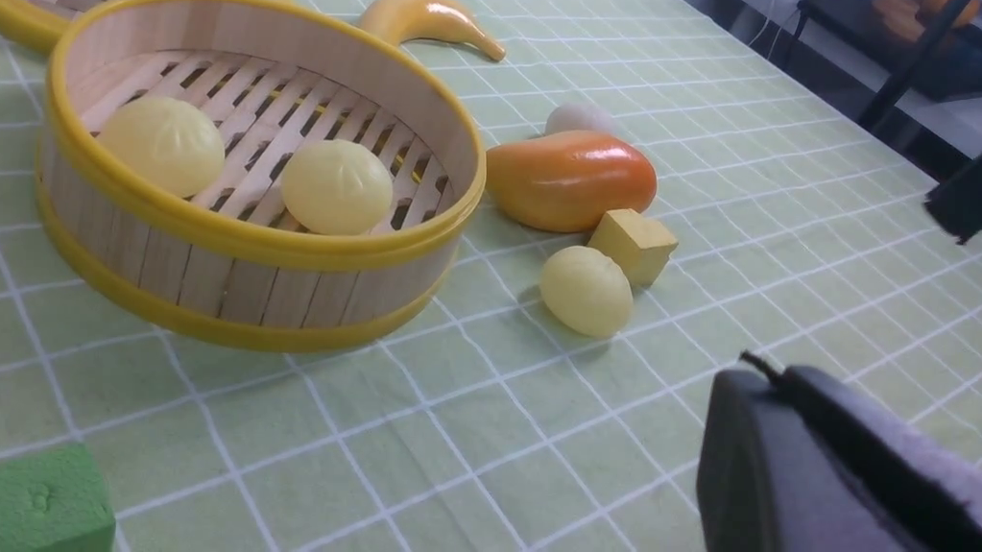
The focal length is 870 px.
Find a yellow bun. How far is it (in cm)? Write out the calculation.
Location: (585, 286)
Opposite edges: (552, 256), (622, 326)
Size in the image = sqrt((622 - 552)^2 + (326 - 256)^2) = 99 px
Real size ≈ 5.5 cm
Depth = focal length * real size / size in the image = 870 * 5.5 / 99 = 48.3 cm
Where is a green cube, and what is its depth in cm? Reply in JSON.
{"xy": [43, 512], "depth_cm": 27.0}
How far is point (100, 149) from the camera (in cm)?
36.2
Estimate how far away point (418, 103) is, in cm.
52.9
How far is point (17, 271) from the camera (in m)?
0.381
